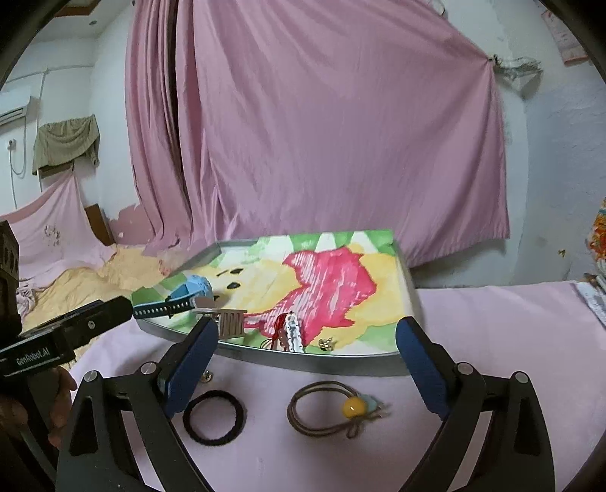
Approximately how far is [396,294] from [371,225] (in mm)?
739

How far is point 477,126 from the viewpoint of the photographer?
0.665m

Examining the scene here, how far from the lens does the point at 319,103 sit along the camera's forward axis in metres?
0.835

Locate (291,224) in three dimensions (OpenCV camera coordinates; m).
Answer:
(-0.058, -0.132, 1.011)

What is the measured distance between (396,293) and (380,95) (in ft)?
2.889

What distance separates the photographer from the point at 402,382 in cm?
16.6

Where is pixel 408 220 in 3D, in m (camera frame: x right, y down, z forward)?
(0.441, -0.149, 0.919)

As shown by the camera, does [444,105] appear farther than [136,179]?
No

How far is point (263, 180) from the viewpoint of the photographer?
3.190 ft

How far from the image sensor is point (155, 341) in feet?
0.783

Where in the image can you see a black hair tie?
(214, 416)

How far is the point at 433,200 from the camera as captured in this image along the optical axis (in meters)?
0.848

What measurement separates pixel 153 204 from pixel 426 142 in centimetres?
177.9

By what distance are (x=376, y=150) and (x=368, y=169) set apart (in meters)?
0.090

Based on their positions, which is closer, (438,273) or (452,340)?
(452,340)

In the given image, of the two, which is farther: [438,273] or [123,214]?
[123,214]

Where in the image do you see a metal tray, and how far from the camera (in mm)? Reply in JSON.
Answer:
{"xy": [341, 364], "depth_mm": 172}

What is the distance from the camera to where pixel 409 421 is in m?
0.132

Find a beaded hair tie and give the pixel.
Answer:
(333, 411)

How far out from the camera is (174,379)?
2.47 inches
